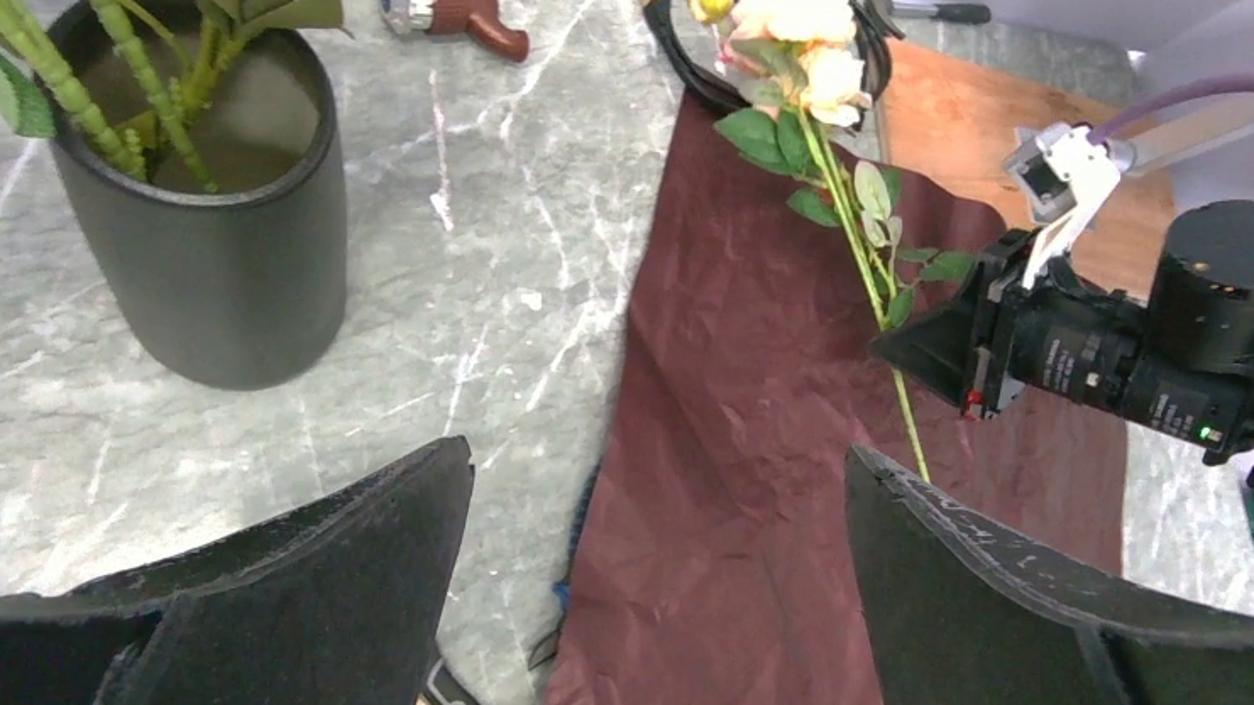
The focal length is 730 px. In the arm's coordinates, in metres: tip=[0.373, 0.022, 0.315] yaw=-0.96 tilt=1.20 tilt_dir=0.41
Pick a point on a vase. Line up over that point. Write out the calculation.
Vase: pixel (225, 259)
Going straight down, the gripper lands at: (429, 524)
Error right in the picture ≈ -0.096 m
Error up in the picture ≈ 0.071 m
Picture right, in the arm's axes = (cos(yaw), sin(yaw)) = (cos(-0.96), sin(-0.96)) = (0.574, -0.819)
Picture up, in the arm's axes = (-sin(yaw), cos(yaw)) = (0.819, 0.574)
Move = error right × picture right + error up × picture up = -0.096 × (0.574, -0.819) + 0.071 × (0.819, 0.574) = (0.003, 0.119) m
Target = tip + move = (0.373, 0.022) + (0.003, 0.119) = (0.376, 0.141) m
Distance to move = √(0.003² + 0.119²) = 0.119 m
Lined up before the move (within 0.02 m)? 0.119 ≥ 0.02, so no
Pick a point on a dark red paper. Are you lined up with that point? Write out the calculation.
Dark red paper: pixel (715, 680)
Going straight down, the gripper lands at: (429, 524)
Error right in the picture ≈ 0.180 m
Error up in the picture ≈ -0.091 m
Picture right, in the arm's axes = (cos(yaw), sin(yaw)) = (cos(-0.96), sin(-0.96)) = (0.574, -0.819)
Picture up, in the arm's axes = (-sin(yaw), cos(yaw)) = (0.819, 0.574)
Move = error right × picture right + error up × picture up = 0.180 × (0.574, -0.819) + (-0.091) × (0.819, 0.574) = (0.029, -0.200) m
Target = tip + move = (0.373, 0.022) + (0.029, -0.200) = (0.402, -0.178) m
Distance to move = √(0.029² + (-0.200)²) = 0.202 m
Lined up (within 0.02 m)? 0.202 ≥ 0.02, so no
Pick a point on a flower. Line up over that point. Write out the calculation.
Flower: pixel (794, 9)
Going straight down, the gripper lands at: (429, 524)
Error right in the picture ≈ 0.143 m
Error up in the picture ≈ 0.278 m
Picture right, in the arm's axes = (cos(yaw), sin(yaw)) = (cos(-0.96), sin(-0.96)) = (0.574, -0.819)
Picture up, in the arm's axes = (-sin(yaw), cos(yaw)) = (0.819, 0.574)
Move = error right × picture right + error up × picture up = 0.143 × (0.574, -0.819) + 0.278 × (0.819, 0.574) = (0.310, 0.042) m
Target = tip + move = (0.373, 0.022) + (0.310, 0.042) = (0.683, 0.064) m
Distance to move = √(0.310² + 0.042²) = 0.313 m
Lined up before the move (within 0.02 m)? 0.313 ≥ 0.02, so no
